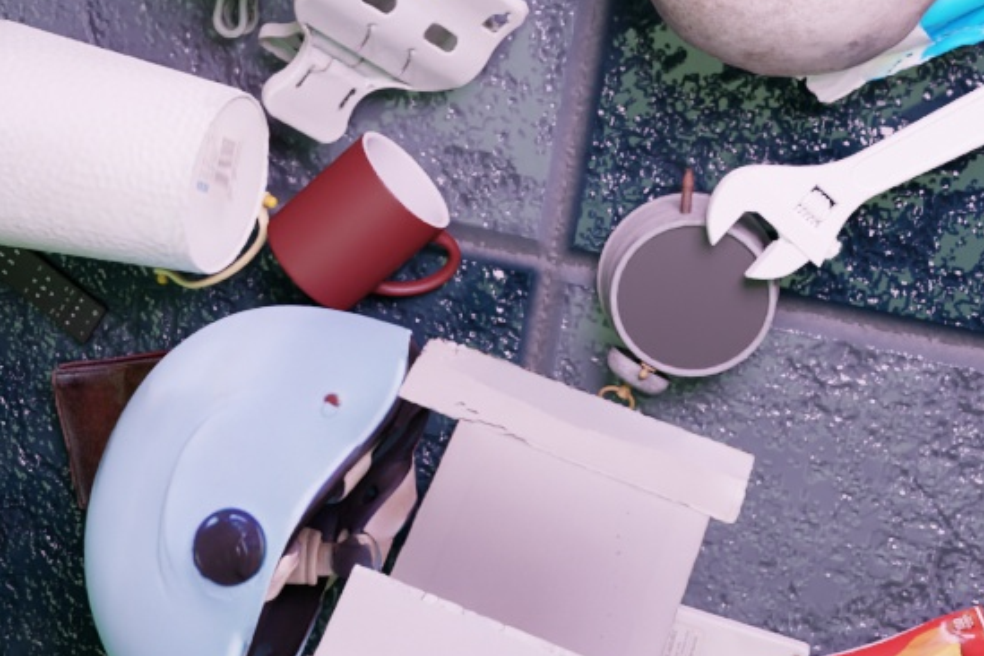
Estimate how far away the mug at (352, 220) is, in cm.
98.3
